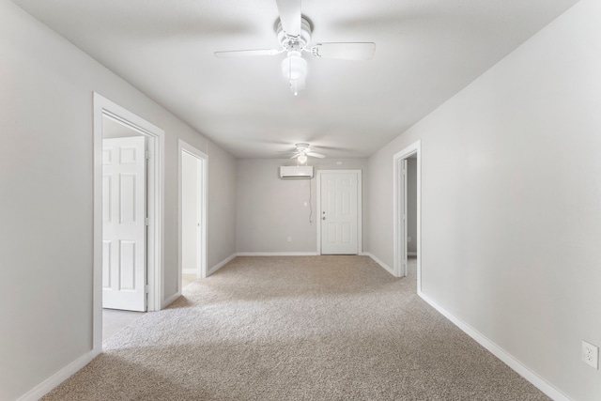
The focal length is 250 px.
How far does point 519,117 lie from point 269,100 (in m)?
2.17

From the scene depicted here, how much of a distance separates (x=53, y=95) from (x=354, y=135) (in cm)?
353

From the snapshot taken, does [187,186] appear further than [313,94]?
Yes

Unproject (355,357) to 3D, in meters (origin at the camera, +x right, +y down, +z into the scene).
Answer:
(0.44, 1.24, 2.01)

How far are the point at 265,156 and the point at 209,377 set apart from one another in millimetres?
4544

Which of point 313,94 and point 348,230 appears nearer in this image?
point 313,94

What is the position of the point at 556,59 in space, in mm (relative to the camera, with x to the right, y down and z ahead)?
(1573, -866, 1554)

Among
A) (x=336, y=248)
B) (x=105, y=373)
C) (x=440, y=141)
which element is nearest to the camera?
(x=105, y=373)

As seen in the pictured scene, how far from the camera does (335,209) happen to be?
6066 millimetres

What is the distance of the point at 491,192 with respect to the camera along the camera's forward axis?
6.89 feet

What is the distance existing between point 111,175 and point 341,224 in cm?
455

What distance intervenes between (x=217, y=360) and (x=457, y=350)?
6.41ft

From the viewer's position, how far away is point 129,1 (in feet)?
4.63

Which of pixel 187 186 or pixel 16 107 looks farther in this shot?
pixel 187 186

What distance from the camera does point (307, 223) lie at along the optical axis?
6082 mm

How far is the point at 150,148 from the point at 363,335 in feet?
9.77

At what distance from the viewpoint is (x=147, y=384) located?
171 cm

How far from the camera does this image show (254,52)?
152 cm

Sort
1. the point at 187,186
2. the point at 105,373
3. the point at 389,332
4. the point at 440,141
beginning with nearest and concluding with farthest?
1. the point at 105,373
2. the point at 389,332
3. the point at 440,141
4. the point at 187,186

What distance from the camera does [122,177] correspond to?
2.90 meters

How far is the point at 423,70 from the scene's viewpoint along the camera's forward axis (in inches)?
83.5

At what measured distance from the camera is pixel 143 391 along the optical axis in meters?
1.65

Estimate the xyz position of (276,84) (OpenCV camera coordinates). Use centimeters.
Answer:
(-22, -108, 236)
